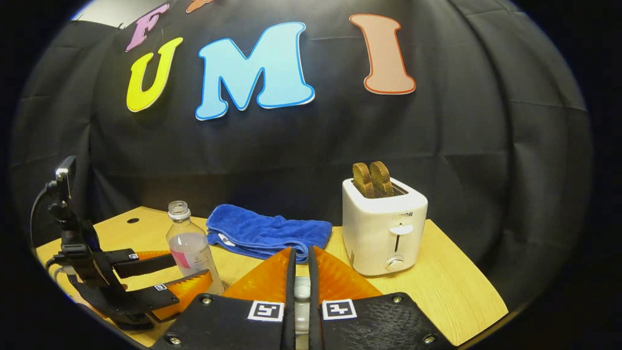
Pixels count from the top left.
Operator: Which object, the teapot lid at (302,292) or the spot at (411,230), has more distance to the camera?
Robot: the spot at (411,230)
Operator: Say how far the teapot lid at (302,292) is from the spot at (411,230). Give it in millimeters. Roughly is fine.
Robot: 237 millimetres
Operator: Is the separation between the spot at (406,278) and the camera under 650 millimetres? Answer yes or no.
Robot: yes
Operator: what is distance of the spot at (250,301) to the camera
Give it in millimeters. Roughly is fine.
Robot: 64 millimetres
